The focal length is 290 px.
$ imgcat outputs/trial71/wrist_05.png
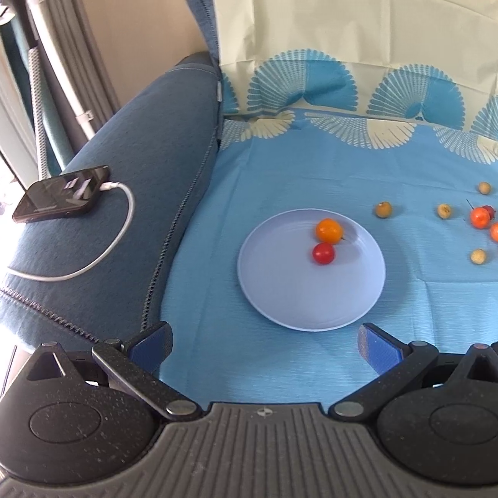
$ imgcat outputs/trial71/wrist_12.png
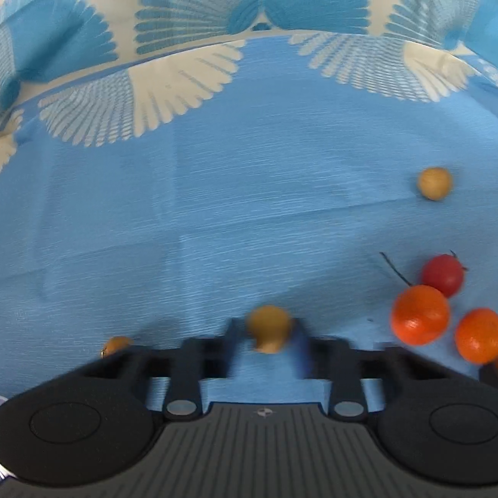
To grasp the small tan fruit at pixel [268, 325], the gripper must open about 22 mm.
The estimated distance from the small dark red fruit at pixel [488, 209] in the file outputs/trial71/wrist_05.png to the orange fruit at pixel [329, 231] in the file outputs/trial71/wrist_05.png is 316 mm.
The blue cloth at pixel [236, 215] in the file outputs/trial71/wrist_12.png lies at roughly 187 mm from the camera.
